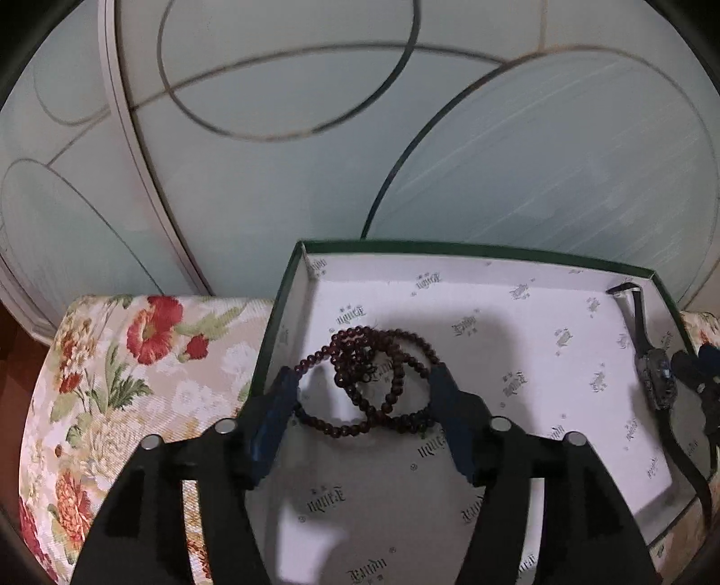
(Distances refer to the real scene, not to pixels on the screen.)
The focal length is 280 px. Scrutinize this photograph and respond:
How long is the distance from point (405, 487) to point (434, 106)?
0.188 m

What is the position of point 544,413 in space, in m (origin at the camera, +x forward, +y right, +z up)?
(0.122, 0.102, -0.063)

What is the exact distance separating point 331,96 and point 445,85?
5.9 cm

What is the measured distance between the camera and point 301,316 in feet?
0.531

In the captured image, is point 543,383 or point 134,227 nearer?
point 543,383

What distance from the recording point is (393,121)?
0.404 feet

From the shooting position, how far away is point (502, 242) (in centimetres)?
18.0

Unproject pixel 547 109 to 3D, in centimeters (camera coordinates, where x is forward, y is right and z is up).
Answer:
(10.1, 10.4, 10.9)

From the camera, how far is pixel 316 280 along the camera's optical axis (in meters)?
0.183

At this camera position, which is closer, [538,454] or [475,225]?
[538,454]

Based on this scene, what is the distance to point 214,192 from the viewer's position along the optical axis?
0.157 m

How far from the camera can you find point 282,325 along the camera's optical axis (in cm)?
13.5

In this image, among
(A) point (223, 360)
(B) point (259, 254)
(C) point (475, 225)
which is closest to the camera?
(A) point (223, 360)

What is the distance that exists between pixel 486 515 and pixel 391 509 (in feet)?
0.245

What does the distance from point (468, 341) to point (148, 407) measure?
0.675 feet

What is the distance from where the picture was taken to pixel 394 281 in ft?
0.599

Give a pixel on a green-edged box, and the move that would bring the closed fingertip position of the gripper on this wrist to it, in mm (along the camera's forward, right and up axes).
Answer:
(450, 249), offset (34, 54, 68)

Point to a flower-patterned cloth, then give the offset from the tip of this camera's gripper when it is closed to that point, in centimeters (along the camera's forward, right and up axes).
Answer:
(134, 360), offset (1.7, -16.8, -0.8)

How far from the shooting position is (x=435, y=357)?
14.5 cm
